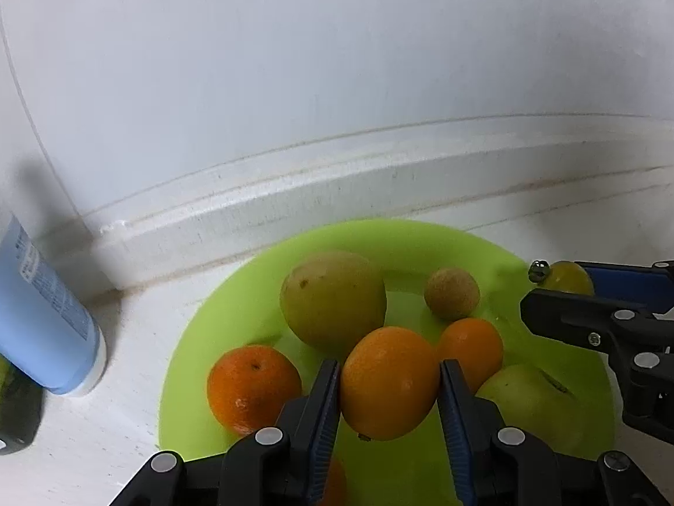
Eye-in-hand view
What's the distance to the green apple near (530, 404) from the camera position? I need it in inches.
About 4.6 in

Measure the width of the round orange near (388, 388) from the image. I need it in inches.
About 1.2 in

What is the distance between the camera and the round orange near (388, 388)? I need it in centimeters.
About 10.0 cm

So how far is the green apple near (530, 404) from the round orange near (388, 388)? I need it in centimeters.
About 5.7 cm

